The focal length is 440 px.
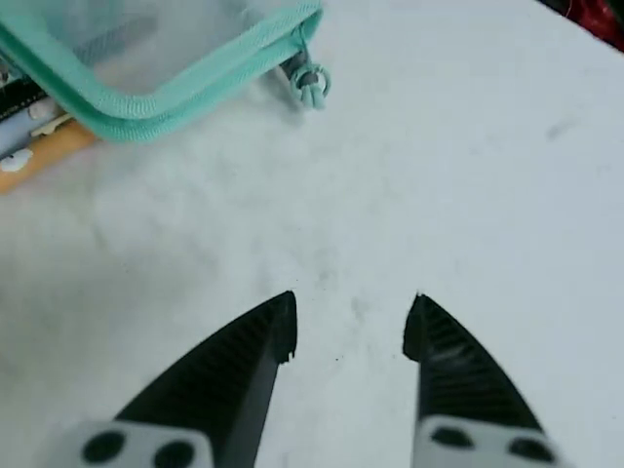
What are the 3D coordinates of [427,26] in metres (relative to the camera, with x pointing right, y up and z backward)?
(0.090, 0.175, -0.371)

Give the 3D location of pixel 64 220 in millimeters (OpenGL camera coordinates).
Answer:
(-114, 6, -197)

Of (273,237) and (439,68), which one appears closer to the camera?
(273,237)

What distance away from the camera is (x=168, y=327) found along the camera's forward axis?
199mm

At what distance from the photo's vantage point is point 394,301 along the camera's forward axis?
0.847 ft

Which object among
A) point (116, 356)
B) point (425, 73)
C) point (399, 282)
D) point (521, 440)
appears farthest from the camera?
point (425, 73)

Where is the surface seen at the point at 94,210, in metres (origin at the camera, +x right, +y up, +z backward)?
(-0.105, 0.011, -0.204)

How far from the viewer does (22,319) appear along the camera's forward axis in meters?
0.178

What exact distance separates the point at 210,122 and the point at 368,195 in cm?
10.4

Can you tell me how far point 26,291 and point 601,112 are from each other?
506 millimetres

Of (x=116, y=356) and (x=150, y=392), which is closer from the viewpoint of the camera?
(x=150, y=392)

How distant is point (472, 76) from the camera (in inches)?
14.65

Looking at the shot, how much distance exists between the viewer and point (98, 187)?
0.679 ft

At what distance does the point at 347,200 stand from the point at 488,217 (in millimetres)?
118

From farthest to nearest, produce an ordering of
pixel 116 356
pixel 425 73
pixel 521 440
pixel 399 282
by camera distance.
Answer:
pixel 425 73
pixel 399 282
pixel 116 356
pixel 521 440

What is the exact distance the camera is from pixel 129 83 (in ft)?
0.756

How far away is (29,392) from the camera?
16.9 cm

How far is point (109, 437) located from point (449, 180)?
11.12 inches

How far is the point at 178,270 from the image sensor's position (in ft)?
0.691

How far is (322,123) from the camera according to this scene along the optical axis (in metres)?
0.283

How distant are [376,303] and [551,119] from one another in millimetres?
272

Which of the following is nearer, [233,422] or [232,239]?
[233,422]

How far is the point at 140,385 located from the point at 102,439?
124 millimetres
